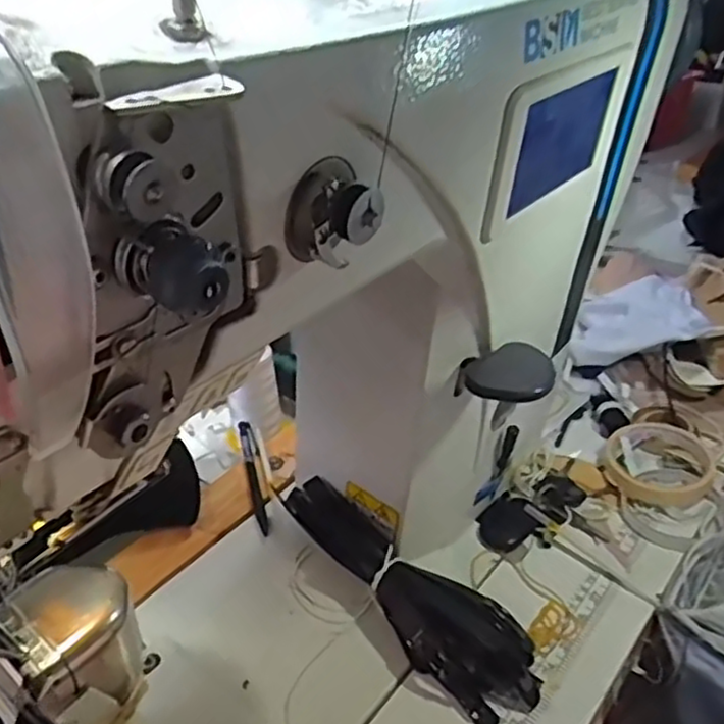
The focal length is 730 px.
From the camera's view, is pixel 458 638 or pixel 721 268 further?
pixel 721 268

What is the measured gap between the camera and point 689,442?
0.642m

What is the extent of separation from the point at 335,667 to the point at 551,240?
329 mm

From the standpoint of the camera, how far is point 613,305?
2.560ft

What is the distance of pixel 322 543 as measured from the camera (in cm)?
55.6

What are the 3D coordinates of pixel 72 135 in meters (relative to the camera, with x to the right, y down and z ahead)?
(-0.075, -0.059, 0.189)

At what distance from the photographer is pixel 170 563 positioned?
56.8 cm

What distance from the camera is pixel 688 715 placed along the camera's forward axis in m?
0.581

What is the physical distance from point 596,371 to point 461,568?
298 mm

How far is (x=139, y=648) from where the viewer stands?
36.7 cm

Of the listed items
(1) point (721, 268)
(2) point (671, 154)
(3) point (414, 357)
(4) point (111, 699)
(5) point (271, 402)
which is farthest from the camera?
(2) point (671, 154)

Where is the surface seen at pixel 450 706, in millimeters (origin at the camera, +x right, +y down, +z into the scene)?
(58, 225, 475)

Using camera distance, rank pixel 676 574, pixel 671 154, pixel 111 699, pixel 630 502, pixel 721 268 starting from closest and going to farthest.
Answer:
pixel 111 699 < pixel 676 574 < pixel 630 502 < pixel 721 268 < pixel 671 154

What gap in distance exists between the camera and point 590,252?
1.710 ft

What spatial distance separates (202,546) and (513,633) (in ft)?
0.818

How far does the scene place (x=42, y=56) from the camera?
0.605ft

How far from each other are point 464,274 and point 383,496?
203 millimetres

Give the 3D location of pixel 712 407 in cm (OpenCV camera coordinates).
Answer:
(34.6, 4.5, 71.8)

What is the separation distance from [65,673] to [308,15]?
27.9cm

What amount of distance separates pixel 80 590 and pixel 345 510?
0.254m

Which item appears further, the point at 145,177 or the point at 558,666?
the point at 558,666

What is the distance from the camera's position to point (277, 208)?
0.839 ft

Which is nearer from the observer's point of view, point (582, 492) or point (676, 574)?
point (676, 574)
